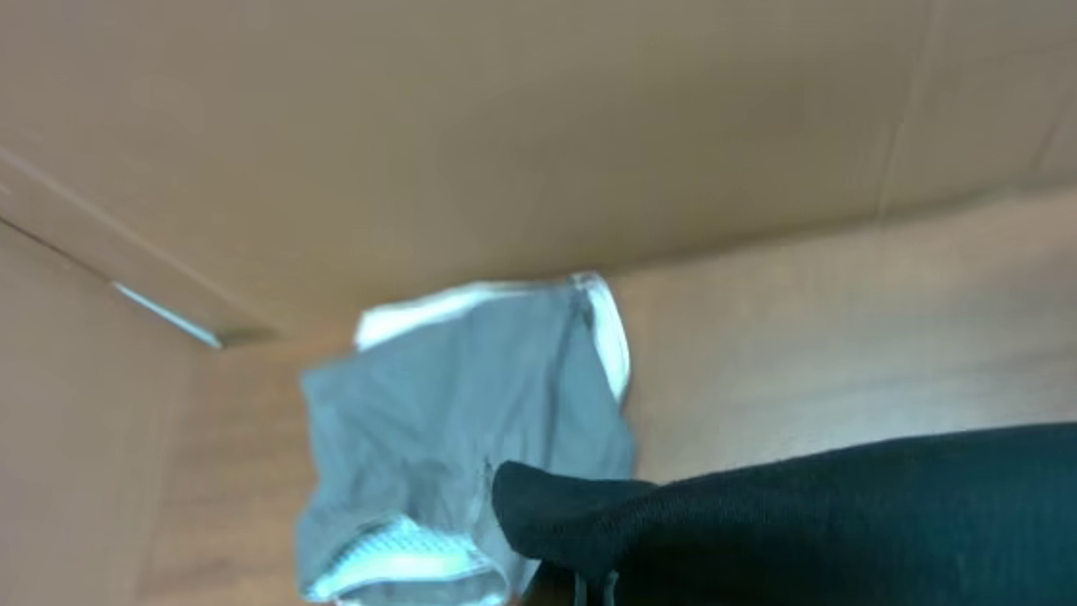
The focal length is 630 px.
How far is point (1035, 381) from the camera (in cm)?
52.4
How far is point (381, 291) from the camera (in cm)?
67.2
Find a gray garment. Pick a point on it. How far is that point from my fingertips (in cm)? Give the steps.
Where the fingertips would meet: pixel (592, 569), depth ≈ 9.5 cm
Gray garment: pixel (477, 393), depth ≈ 53.8 cm
Ahead = object depth − fingertip depth = 53.8 − 9.5 = 44.3 cm
Right of the fingertips ≈ -10.3 cm
Down from the fingertips ≈ 0.5 cm
Straight-line distance = √(ahead² + right² + down²) = √(44.3² + (-10.3)² + 0.5²) = 45.5 cm
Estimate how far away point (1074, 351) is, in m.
0.528
